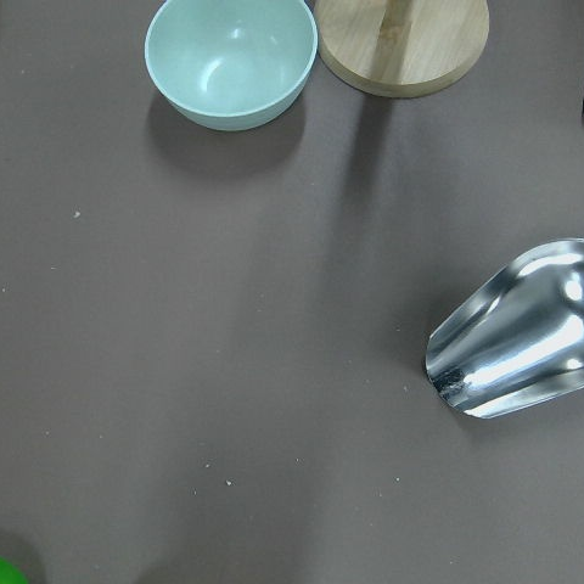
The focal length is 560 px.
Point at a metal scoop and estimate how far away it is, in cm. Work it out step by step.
Location: (539, 329)
Edges: (520, 255), (570, 392)
Size in pixels = √((570 - 520)² + (392 - 255)²) = 146 px
Real size ≈ 9.8 cm
Distance from the camera = focal length · real size / size in pixels = 560 · 9.8 / 146 = 37.6 cm
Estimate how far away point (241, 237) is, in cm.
45.1
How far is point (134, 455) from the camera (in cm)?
40.9
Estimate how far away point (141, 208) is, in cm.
46.5
